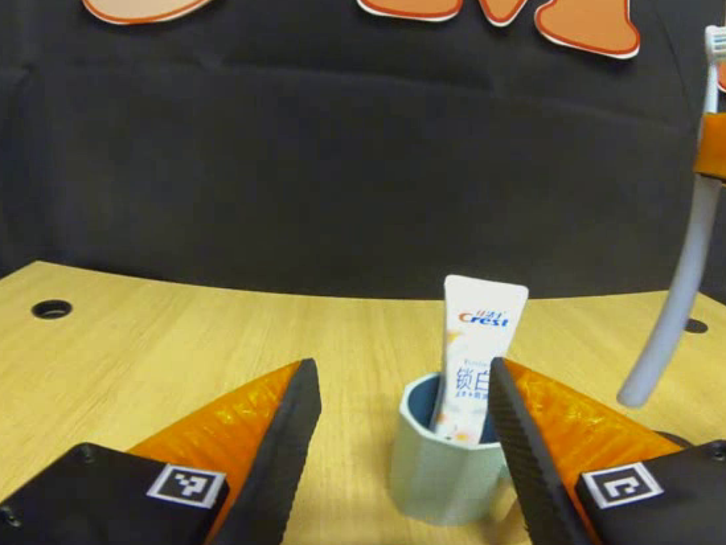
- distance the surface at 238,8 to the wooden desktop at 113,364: 48.0 centimetres.
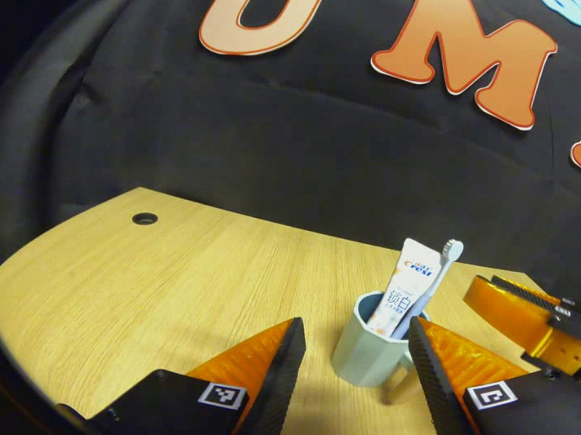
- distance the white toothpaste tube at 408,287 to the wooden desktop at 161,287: 33.1 centimetres.
